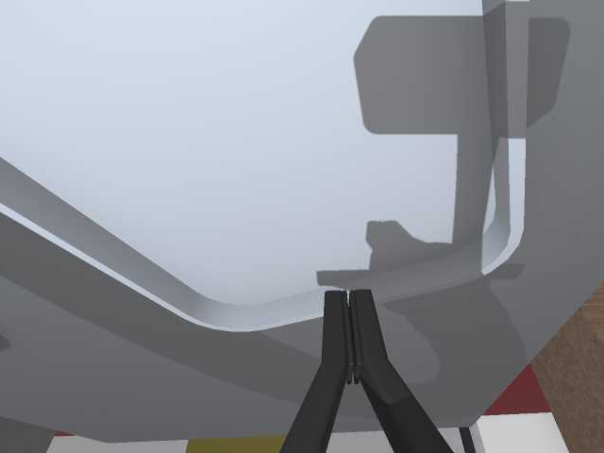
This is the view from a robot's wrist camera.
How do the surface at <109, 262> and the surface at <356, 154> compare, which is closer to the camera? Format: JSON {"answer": "surface at <356, 154>"}
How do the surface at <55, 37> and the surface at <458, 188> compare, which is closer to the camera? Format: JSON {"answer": "surface at <55, 37>"}
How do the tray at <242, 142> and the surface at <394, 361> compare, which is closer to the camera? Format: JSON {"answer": "tray at <242, 142>"}
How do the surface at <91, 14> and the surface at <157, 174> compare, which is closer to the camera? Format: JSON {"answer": "surface at <91, 14>"}
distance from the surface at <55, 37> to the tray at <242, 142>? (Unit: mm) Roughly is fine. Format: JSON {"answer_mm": 83}
